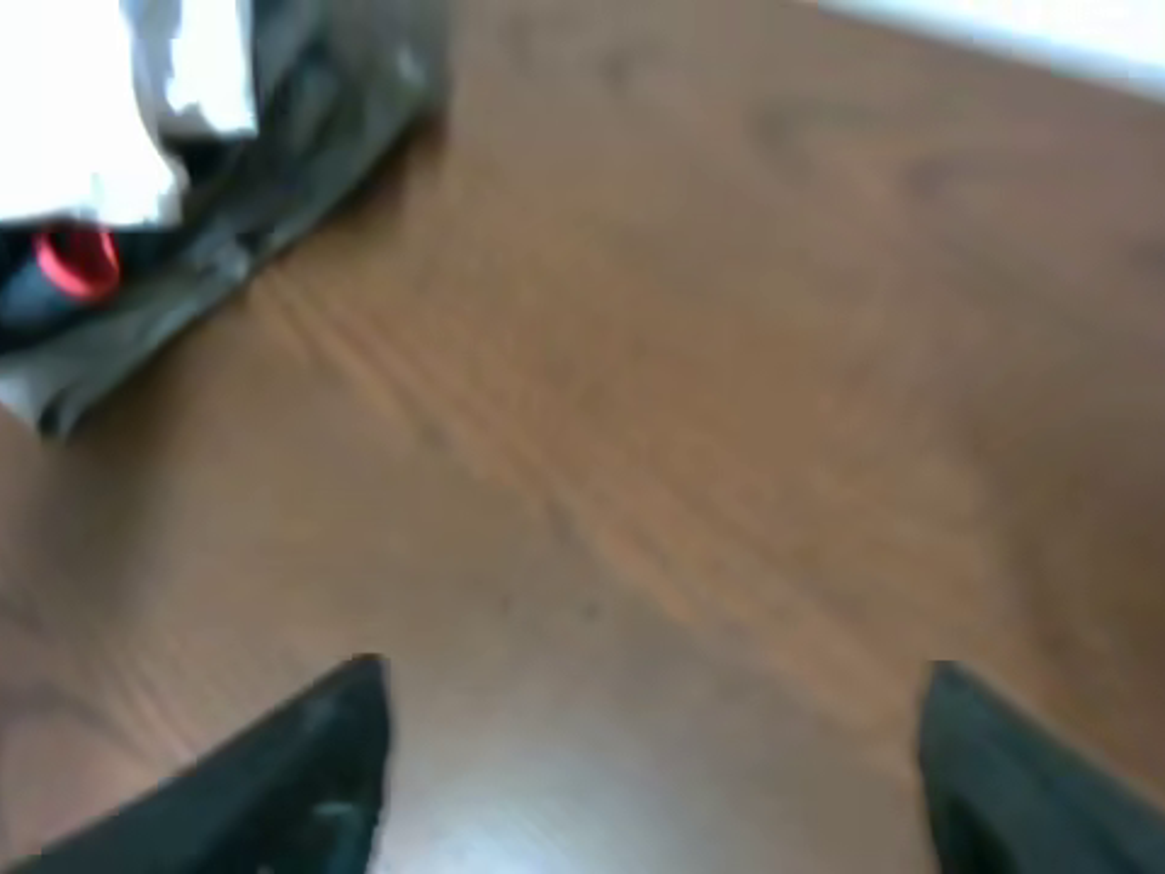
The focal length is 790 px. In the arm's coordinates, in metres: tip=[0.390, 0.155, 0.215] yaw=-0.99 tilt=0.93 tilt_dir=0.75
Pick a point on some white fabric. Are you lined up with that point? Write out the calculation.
White fabric: at (40, 86)
Spot straight below the gripper: (787, 805)
Offset right in the picture ~ -0.278 m
Offset up in the picture ~ 0.261 m
Picture right, in the arm's axes = (cos(yaw), sin(yaw)) = (cos(-0.99), sin(-0.99)) = (0.549, -0.836)
Picture up, in the arm's axes = (-sin(yaw), cos(yaw)) = (0.836, 0.549)
Move = offset right * picture right + offset up * picture up = -0.278 * (0.549, -0.836) + 0.261 * (0.836, 0.549) = (0.066, 0.376) m
New position = tip + move = (0.390, 0.155) + (0.066, 0.376) = (0.456, 0.531) m
Distance to move = sqrt(0.066**2 + 0.376**2) = 0.382 m
Lined up (within 0.02 m)? 0.382 >= 0.02, so no
